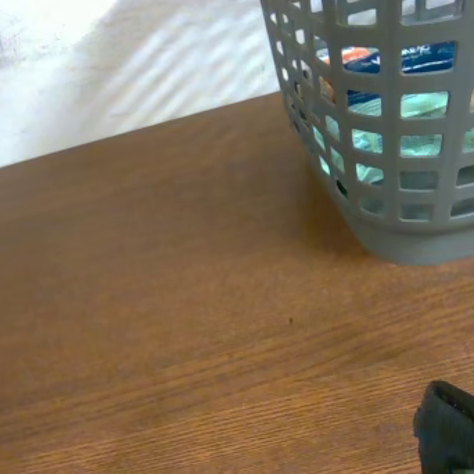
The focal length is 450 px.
How far left or right of the fingertips is the basket located at (x=462, y=168)? Reply in plain English.
Answer:
That's 14.7 centimetres right.
gripper pushed 30 centimetres where it points... still short of the basket located at (x=462, y=168)? Yes or no?
Answer:
no
